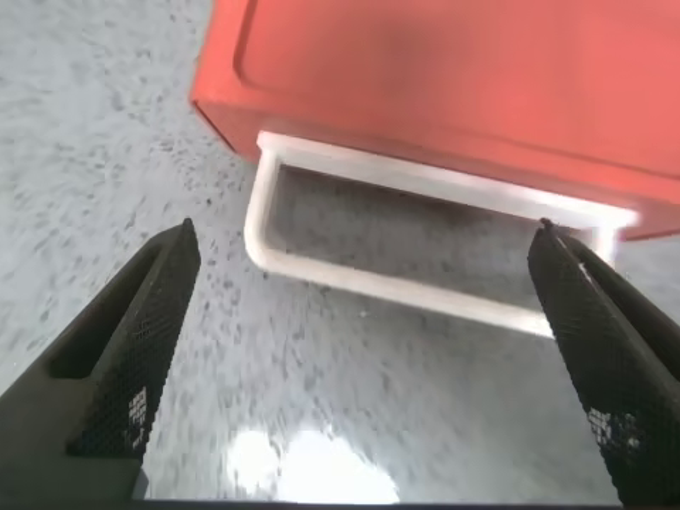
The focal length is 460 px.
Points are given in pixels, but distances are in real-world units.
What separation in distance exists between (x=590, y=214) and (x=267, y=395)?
0.166 m

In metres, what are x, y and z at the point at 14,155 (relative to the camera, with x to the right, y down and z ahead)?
(-0.176, -0.054, 0.242)

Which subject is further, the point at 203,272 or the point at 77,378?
the point at 203,272

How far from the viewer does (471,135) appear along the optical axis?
159mm

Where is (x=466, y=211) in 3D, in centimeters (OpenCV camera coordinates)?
(6.4, -2.2, 23.5)

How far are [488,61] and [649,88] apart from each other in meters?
0.057

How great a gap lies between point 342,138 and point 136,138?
133 mm

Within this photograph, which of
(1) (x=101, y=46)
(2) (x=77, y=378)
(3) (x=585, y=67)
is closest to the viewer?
(2) (x=77, y=378)

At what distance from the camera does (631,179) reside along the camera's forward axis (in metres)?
0.156

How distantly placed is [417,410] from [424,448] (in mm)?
19

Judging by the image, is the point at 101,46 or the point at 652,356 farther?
the point at 101,46

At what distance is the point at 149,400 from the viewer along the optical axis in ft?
0.297

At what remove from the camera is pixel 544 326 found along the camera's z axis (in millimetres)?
186

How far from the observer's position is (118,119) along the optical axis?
0.798 ft

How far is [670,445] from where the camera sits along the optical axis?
0.073 meters

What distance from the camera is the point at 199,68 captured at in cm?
16.5

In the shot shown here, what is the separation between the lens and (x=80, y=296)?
0.235 meters

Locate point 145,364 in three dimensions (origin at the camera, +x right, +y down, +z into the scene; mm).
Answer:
(-38, 21, 88)

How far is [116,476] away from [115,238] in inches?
7.94

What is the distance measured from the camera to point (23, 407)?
0.222 ft

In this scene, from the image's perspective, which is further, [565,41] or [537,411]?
[537,411]

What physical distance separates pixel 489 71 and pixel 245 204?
13.1 centimetres

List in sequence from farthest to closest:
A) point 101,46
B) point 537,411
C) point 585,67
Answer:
1. point 101,46
2. point 537,411
3. point 585,67
